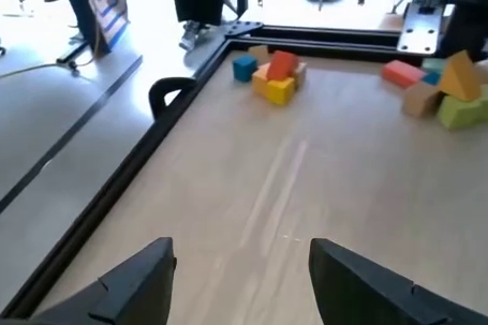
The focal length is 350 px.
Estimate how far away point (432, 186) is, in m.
0.385
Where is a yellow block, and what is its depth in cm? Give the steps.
Pixel: (279, 87)
Edges: (267, 91), (294, 91)
Size in pixels = 294 - 267 = 27 px
Real size ~ 4.0 cm
Distance from the camera = focal length * real size / size in pixels = 350 * 4.0 / 27 = 51.9 cm
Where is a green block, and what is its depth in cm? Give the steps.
Pixel: (458, 113)
Edges: (456, 129), (460, 101)
Size in pixels = sqrt((460 - 456)**2 + (129 - 101)**2) = 28 px
Real size ~ 3.5 cm
Distance from the camera = focal length * real size / size in pixels = 350 * 3.5 / 28 = 43.8 cm
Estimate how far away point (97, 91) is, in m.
2.412
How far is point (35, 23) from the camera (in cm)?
338.5
